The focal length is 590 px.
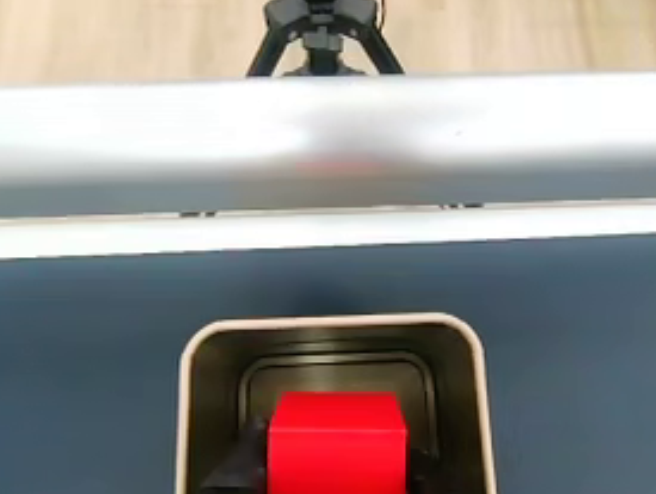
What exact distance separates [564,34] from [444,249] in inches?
33.50

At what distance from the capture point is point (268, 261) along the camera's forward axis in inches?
9.79

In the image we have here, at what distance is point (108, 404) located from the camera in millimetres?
236

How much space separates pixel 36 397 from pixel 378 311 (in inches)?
5.55

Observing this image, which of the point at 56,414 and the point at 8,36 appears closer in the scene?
the point at 56,414

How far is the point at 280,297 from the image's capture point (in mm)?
245

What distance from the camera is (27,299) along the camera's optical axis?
0.814 feet

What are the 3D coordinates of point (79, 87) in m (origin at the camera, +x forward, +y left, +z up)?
(0.195, 0.079, 0.051)

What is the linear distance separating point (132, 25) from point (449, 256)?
0.843 m

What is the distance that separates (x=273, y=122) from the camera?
0.193m

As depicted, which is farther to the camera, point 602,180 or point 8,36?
point 8,36

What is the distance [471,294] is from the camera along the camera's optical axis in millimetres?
242

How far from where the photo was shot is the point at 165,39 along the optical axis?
3.033 ft

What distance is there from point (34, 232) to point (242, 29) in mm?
744

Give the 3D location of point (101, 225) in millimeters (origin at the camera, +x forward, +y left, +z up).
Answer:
(255, 96, 8)

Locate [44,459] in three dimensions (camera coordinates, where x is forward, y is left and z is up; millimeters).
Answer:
(232, 111, -84)

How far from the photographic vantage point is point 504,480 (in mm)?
223

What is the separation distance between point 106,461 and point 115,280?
0.072 m

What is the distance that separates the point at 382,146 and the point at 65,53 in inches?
34.69

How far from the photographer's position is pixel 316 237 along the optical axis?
25.0cm
